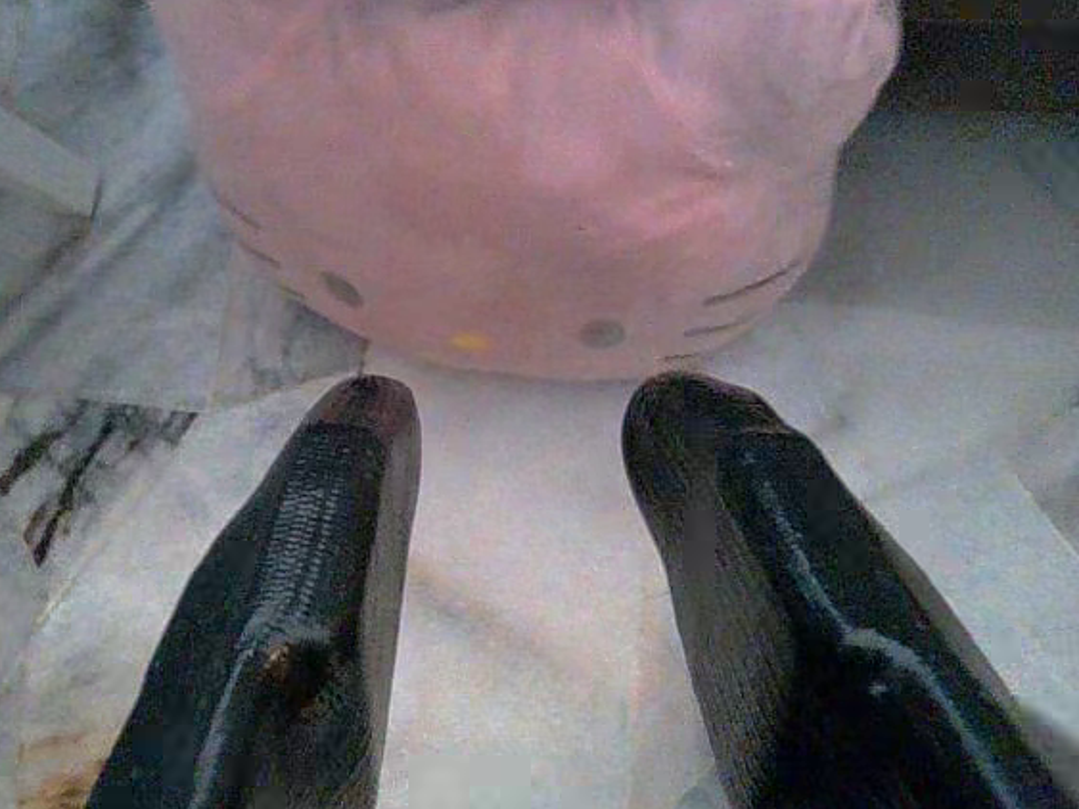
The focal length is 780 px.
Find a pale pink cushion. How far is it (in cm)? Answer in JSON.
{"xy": [535, 179], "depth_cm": 41.2}
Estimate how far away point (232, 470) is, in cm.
69.5
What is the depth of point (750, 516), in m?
0.066
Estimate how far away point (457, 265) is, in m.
0.482
